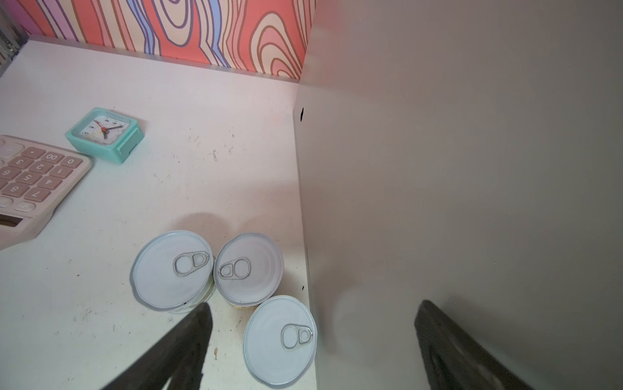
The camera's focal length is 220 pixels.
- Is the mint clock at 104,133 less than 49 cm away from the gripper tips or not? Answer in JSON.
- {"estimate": true}
